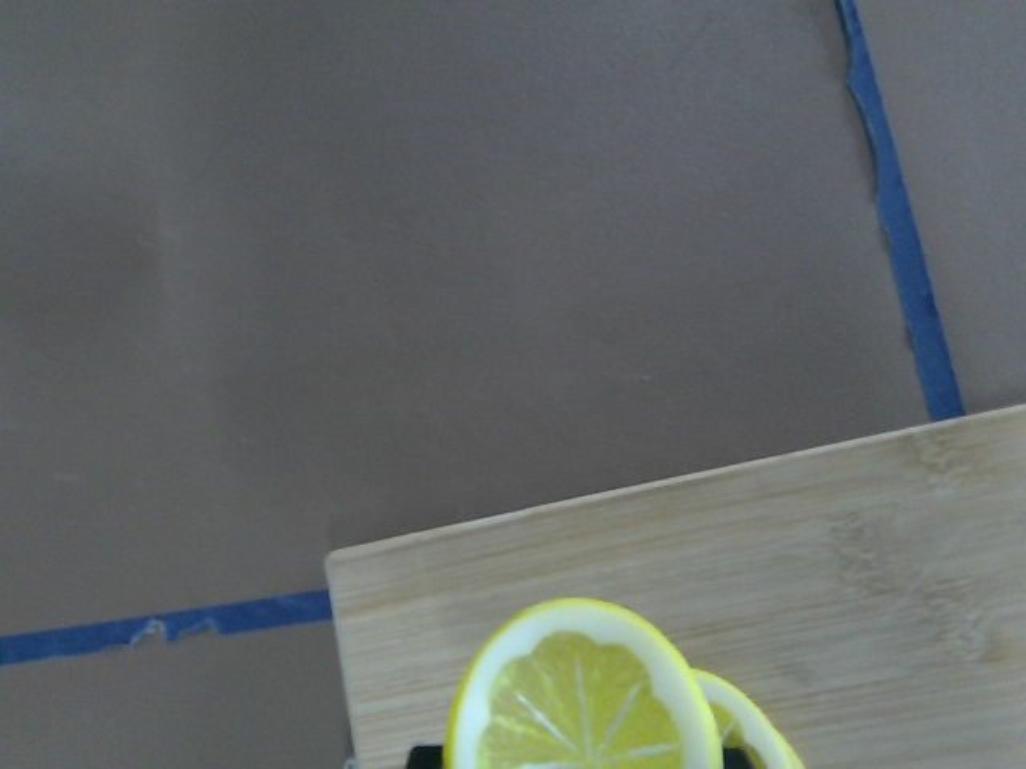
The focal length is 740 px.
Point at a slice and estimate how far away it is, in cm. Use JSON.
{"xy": [579, 684], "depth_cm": 13.0}
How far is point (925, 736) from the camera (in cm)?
20.4
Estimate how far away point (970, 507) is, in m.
0.21
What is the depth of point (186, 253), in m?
0.28
